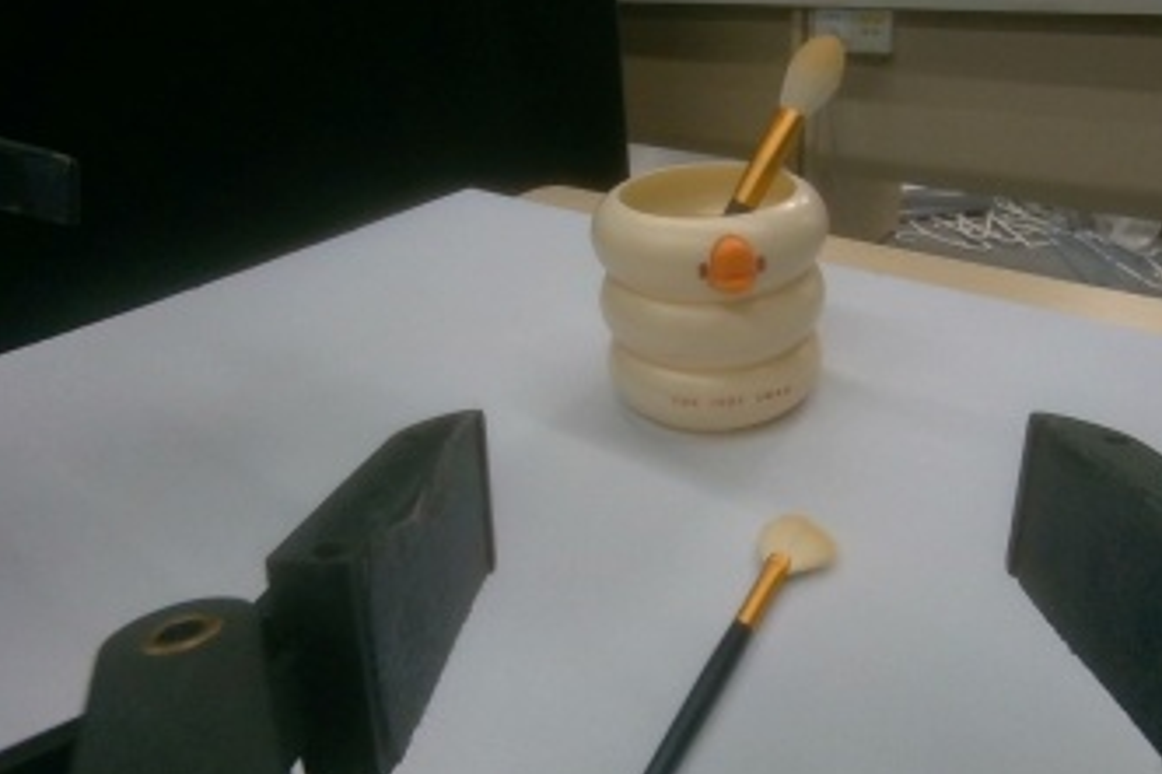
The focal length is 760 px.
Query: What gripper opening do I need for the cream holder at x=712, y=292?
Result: around 9.4 cm
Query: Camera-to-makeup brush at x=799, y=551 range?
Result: around 27.0 cm
